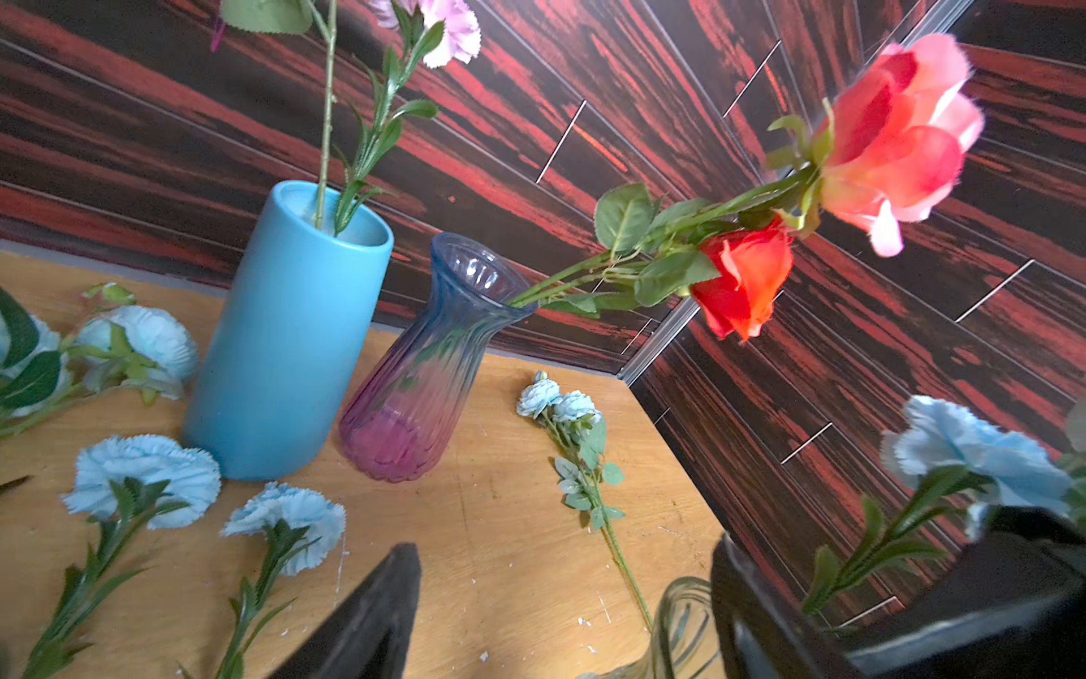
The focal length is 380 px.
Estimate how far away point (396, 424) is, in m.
0.339
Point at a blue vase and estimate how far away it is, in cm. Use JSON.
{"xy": [284, 349], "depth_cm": 25.0}
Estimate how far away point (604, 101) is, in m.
0.480
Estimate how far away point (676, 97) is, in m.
0.524
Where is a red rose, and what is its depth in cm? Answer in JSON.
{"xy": [752, 256], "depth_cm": 21.1}
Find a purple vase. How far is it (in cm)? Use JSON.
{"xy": [397, 422], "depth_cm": 33.9}
